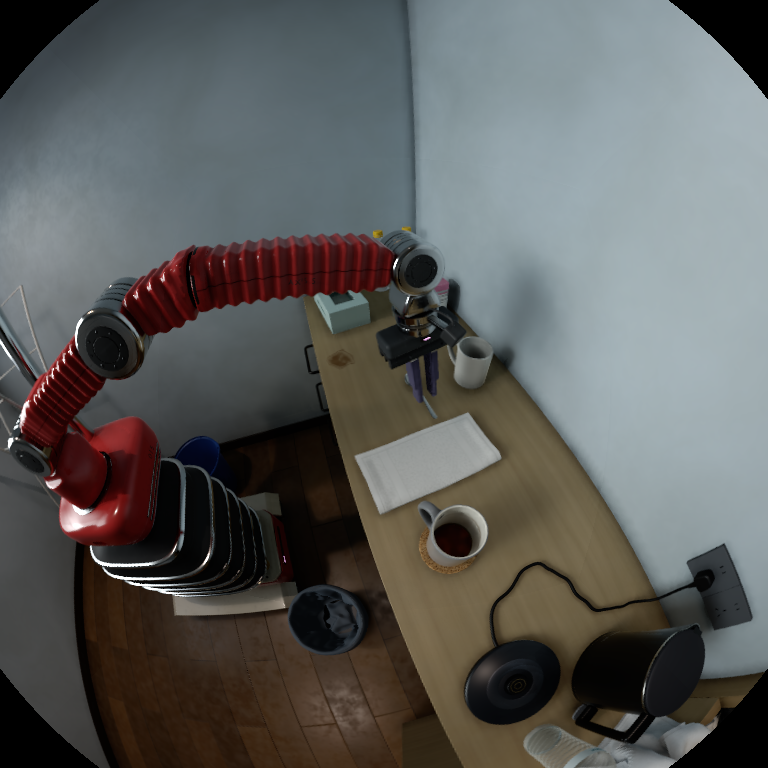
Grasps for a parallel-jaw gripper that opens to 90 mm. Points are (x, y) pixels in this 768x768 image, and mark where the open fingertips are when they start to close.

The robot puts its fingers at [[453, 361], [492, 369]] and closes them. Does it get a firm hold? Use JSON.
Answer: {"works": true}

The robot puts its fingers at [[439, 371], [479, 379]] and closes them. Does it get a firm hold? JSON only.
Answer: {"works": false, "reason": "misses"}

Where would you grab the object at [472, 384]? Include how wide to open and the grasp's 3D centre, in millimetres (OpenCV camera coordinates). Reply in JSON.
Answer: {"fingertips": [[453, 362], [492, 370]], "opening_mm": 88, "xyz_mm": [193, -38, 605]}

